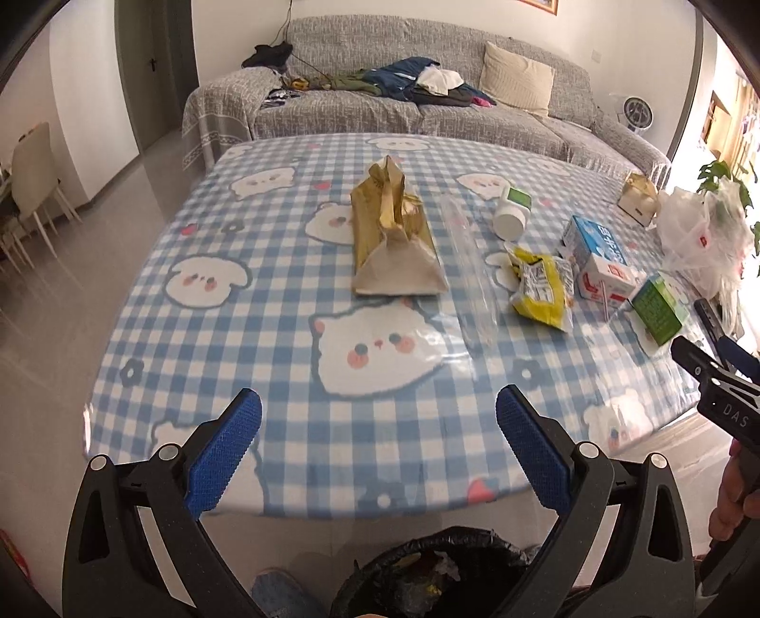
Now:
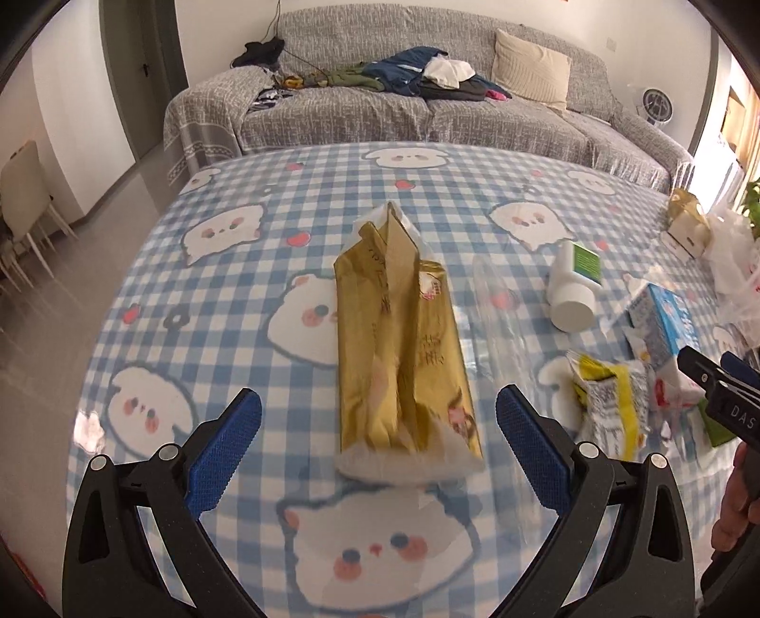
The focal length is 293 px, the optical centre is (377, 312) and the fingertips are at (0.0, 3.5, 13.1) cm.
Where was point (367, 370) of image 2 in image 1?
[374, 242]
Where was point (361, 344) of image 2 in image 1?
[369, 232]
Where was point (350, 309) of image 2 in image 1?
[361, 215]
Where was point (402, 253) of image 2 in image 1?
[396, 179]
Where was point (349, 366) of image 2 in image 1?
[361, 243]
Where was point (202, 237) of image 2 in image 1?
[248, 185]
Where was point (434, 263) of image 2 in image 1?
[414, 196]
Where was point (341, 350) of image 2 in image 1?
[356, 236]
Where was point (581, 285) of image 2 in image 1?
[514, 208]
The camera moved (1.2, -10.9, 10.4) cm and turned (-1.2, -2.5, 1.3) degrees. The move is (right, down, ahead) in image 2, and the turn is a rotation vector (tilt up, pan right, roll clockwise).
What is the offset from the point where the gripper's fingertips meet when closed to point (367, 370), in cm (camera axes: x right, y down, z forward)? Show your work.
In image 1: (374, 242)
Lens distortion: small
With the camera's turn undone = (374, 242) rotated by (1.2, 2.5, -1.3) degrees = (385, 235)
Parallax in y = 235 - 370 = -135 px
Pixels from centre = 235 - 312 = -77 px
Depth = (focal length * move down - pixels from centre * move ahead) / parallax = (293 * (-10.9) - (-77) * 10.4) / (-135) = (-3193.7 - (-800.8)) / (-135) = -2392.9 / (-135) = 17.7 cm
Right of the camera = (x - centre x) * depth / focal length = (367 - 377) * 17.7 / 293 = -0.6 cm
Down from the camera = (y - centre y) * depth / focal length = (370 - 312) * 17.7 / 293 = 3.5 cm
From the fingertips = (right, down, depth) - fingertips = (-0.6, 3.5, 17.7) - (0.0, 3.5, 13.1) = (-0.6, 0.0, 4.6) cm
Between the fingers? no
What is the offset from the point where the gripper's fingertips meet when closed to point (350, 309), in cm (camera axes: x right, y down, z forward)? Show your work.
In image 1: (361, 215)
Lens distortion: too large to triangulate
Estimated depth ~ 19.3 cm
Right of the camera = (x - centre x) * depth / focal length = (350 - 377) * 19.3 / 293 = -1.8 cm
Down from the camera = (y - centre y) * depth / focal length = (309 - 312) * 19.3 / 293 = -0.2 cm
From the fingertips = (right, down, depth) - fingertips = (-1.8, -0.2, 19.3) - (0.0, 3.5, 13.1) = (-1.8, -3.7, 6.2) cm
Between the fingers? no
